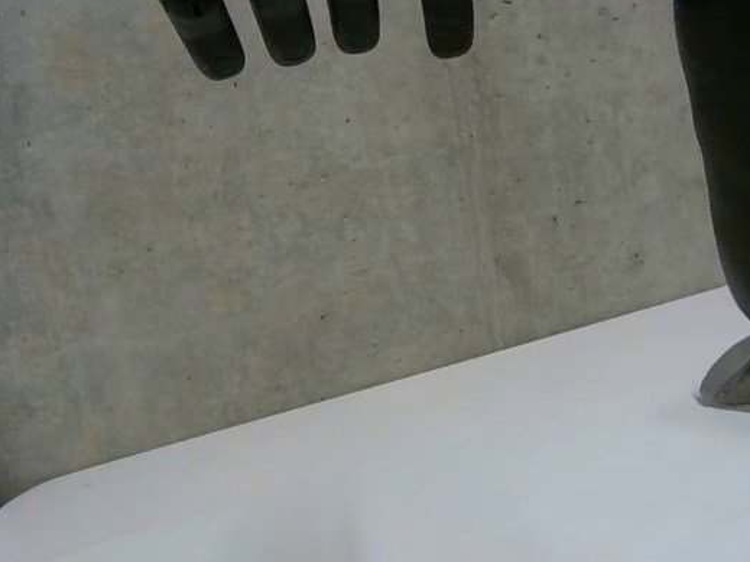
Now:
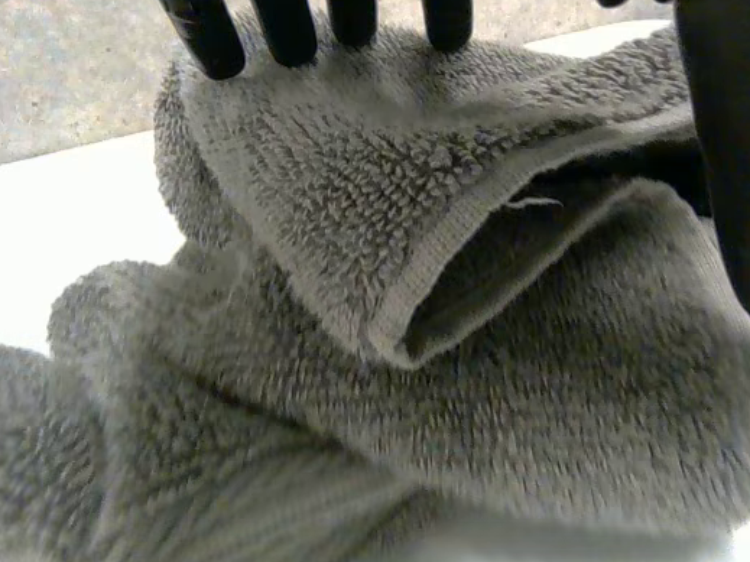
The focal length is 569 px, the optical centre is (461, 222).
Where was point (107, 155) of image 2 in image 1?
[427, 392]
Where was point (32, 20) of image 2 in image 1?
[384, 282]
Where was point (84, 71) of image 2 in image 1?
[412, 318]
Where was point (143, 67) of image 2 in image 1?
[453, 312]
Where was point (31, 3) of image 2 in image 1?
[386, 270]
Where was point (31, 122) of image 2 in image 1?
[370, 359]
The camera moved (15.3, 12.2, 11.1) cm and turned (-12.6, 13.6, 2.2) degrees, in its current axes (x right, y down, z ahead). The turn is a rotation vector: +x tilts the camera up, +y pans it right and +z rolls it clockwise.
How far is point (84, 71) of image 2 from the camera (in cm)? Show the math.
Match in image 1: (412, 318)
Lens distortion: small
Without the rotation = (412, 318) rotated by (12.6, -13.6, -2.2) degrees = (273, 198)
Disparity in x = 273 - 84 = 189 px
Pixels from centre = 273 - 461 = -188 px
Depth = (focal length * move right - pixels from centre * move ahead) / disparity = (569 * 15.3 - (-188) * 11.1) / 189 = (8705.7 - (-2086.8)) / 189 = 10792.5 / 189 = 57.1 cm
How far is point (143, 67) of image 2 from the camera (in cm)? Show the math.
Match in image 1: (453, 312)
Lens distortion: small
Without the rotation = (453, 312) rotated by (12.6, -13.6, -2.2) degrees = (316, 189)
Disparity in x = 316 - 143 = 173 px
Pixels from centre = 316 - 461 = -145 px
Depth = (focal length * move right - pixels from centre * move ahead) / disparity = (569 * 15.3 - (-145) * 11.1) / 173 = (8705.7 - (-1609.5)) / 173 = 10315.2 / 173 = 59.6 cm
